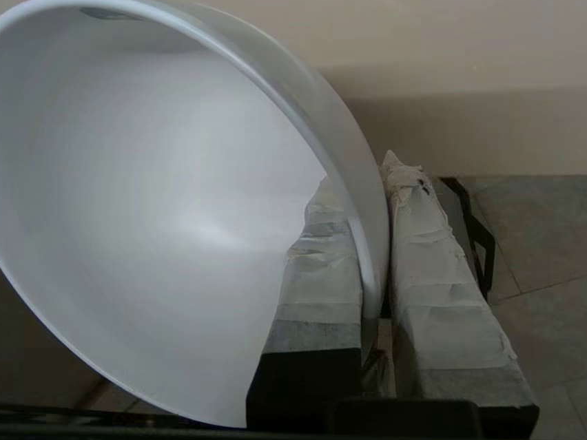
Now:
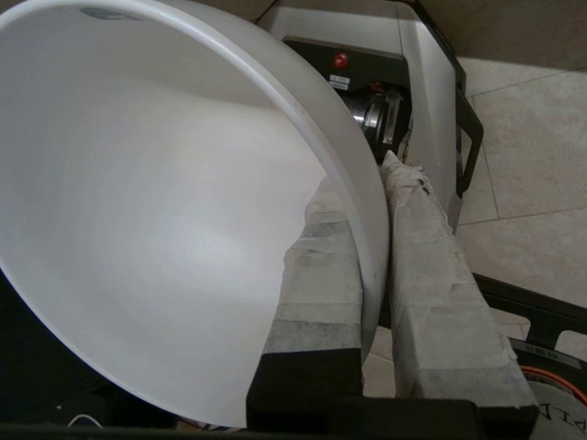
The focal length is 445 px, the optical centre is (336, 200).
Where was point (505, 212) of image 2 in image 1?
[526, 287]
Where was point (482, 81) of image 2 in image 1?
[480, 181]
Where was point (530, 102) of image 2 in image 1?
[528, 191]
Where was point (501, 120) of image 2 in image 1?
[505, 210]
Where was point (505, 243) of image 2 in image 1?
[532, 313]
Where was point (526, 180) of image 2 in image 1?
[539, 257]
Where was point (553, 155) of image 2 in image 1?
[558, 232]
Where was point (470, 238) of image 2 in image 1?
[499, 314]
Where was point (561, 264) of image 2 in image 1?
out of view
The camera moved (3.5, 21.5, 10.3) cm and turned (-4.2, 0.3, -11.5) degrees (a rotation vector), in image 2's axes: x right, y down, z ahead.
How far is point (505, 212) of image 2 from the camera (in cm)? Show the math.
Same point in image 1: (526, 287)
Lens distortion: small
Without the rotation = (526, 287) rotated by (4.2, -0.3, 11.5) degrees = (503, 289)
Parallax in y = 289 - 212 = 77 px
Pixels from centre = 289 - 200 = 89 px
Depth = (focal length * move down - pixels from centre * move ahead) / parallax = (445 * 21.5 - 89 * 10.3) / 77 = (9567.5 - 916.7) / 77 = 8650.8 / 77 = 112.3 cm
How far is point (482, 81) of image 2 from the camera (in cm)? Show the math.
Same point in image 1: (480, 181)
Lens distortion: small
Without the rotation = (480, 181) rotated by (4.2, -0.3, 11.5) degrees = (482, 177)
Parallax in y = 177 - 81 = 96 px
Pixels from centre = 177 - 200 = -23 px
Depth = (focal length * move down - pixels from centre * move ahead) / parallax = (445 * 21.5 - (-23) * 10.3) / 96 = (9567.5 - (-236.9)) / 96 = 9804.4 / 96 = 102.1 cm
